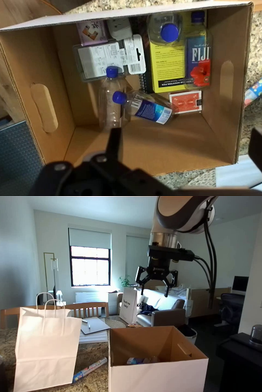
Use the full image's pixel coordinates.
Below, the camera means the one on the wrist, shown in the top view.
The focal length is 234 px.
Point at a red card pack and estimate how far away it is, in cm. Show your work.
Location: (186, 102)
Endpoints: (171, 104), (201, 100)
Apparent size = √((201 - 171)² + (104 - 100)²) = 30 px
True size ≈ 8.7 cm
Distance = focal length × true size / apparent size = 234 × 8.7 / 30 = 67.9 cm
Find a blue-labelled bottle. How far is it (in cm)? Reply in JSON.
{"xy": [148, 110], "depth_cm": 63.0}
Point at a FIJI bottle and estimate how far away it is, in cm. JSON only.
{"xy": [198, 60], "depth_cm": 53.5}
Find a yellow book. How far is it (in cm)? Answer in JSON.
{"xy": [167, 64], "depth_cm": 60.1}
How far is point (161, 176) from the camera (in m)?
0.682
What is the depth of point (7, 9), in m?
1.329
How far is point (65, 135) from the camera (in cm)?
59.6
